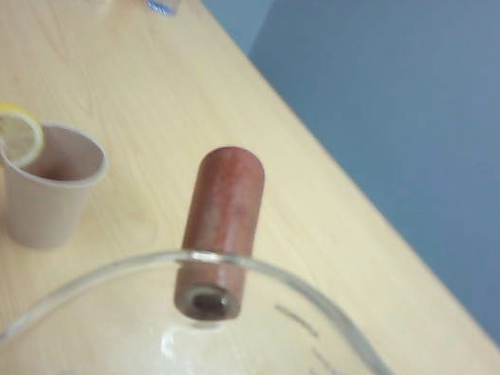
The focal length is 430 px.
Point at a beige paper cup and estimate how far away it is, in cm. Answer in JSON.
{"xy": [48, 191], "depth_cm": 32.1}
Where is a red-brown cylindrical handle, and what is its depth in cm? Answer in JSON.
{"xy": [226, 200], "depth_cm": 10.2}
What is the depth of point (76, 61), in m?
0.61
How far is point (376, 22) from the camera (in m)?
1.86
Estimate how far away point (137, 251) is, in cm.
42.6
